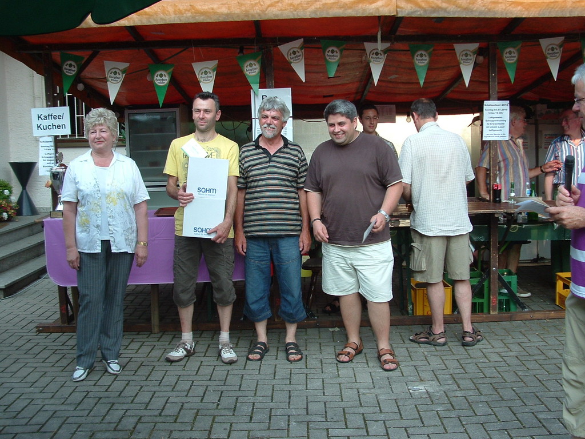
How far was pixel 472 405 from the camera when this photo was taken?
135 inches

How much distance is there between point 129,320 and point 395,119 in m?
4.55

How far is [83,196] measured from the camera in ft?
12.7

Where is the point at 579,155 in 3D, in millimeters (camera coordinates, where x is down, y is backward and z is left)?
(-702, -5766, -3136)

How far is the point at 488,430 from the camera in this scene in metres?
3.12

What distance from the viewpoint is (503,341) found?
456cm

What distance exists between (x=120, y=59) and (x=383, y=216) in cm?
338

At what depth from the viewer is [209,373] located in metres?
4.05

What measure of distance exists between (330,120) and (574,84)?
1.79 metres

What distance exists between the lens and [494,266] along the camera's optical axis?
5121mm

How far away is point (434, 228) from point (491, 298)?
1271 millimetres

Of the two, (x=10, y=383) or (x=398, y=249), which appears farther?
(x=398, y=249)

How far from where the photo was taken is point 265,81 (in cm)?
528

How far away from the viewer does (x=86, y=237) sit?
3.89 m

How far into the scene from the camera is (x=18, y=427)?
3.29m

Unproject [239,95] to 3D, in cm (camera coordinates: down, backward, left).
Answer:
(-168, -714, 72)

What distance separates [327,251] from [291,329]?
0.74 meters

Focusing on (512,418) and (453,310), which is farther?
(453,310)

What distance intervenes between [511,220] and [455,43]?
179 centimetres

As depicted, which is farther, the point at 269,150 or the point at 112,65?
the point at 112,65

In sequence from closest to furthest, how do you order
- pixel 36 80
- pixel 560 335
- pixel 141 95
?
pixel 560 335, pixel 141 95, pixel 36 80

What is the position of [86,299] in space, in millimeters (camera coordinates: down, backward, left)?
(598, -3930, 1534)

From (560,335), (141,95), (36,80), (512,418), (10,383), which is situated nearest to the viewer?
(512,418)
